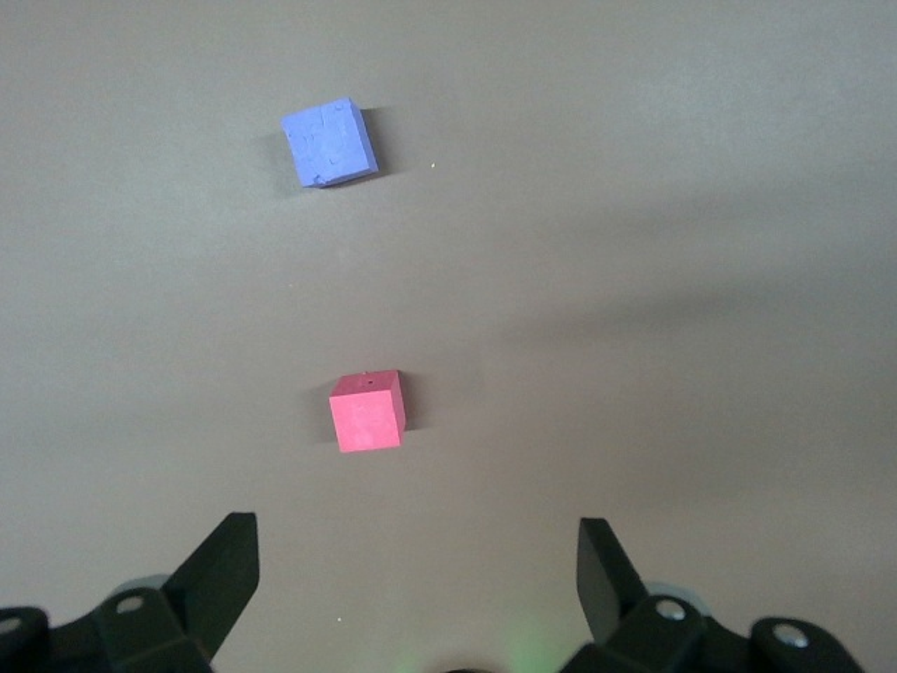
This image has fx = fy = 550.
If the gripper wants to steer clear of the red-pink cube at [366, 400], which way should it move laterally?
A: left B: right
B
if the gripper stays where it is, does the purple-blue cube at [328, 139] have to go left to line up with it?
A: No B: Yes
A
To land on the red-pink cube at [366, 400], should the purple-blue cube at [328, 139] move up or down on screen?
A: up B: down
B
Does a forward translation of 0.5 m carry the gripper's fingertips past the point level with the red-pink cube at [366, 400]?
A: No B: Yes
B
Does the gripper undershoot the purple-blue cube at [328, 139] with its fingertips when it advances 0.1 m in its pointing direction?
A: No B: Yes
B
